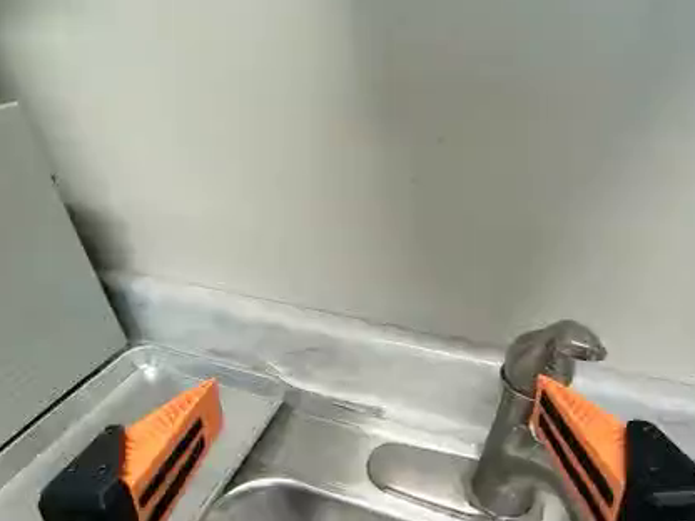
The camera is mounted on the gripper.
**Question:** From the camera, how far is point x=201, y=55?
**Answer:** Roughly 0.378 metres.

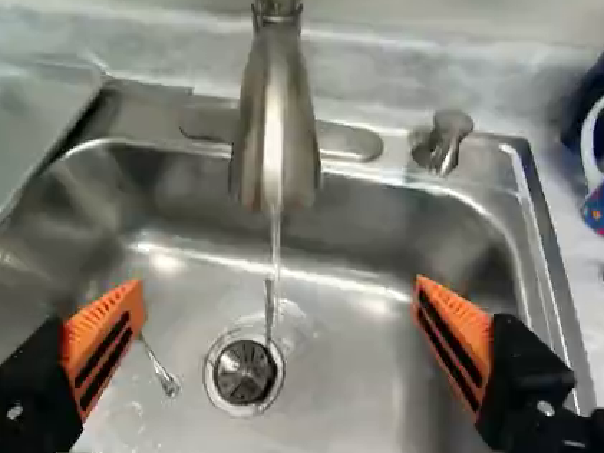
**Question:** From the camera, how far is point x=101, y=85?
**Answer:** Roughly 0.435 metres.

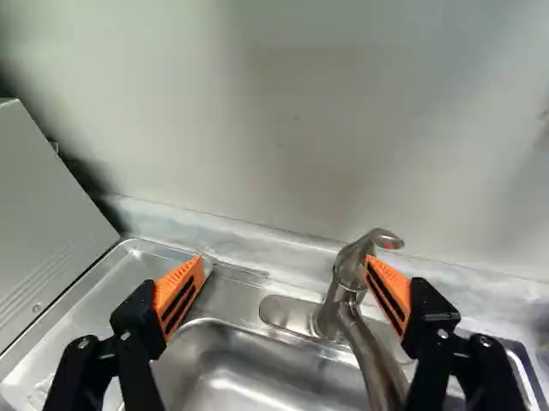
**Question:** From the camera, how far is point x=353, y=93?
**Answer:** Roughly 0.217 metres.

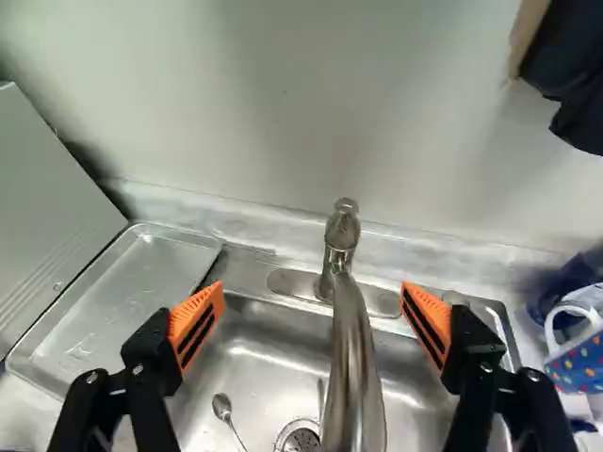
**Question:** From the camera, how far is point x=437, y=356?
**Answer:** Roughly 0.128 metres.

